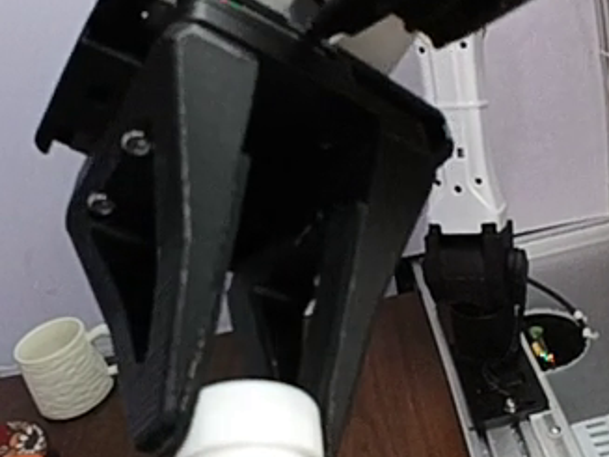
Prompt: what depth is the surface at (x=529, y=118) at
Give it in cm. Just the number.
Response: 71.4

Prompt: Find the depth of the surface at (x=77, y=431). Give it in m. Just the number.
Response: 0.642

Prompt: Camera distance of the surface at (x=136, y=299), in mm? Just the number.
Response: 131

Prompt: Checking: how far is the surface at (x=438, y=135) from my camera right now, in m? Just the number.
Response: 0.168

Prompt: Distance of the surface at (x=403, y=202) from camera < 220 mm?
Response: Yes.

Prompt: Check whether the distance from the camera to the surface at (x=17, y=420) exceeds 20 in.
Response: Yes.

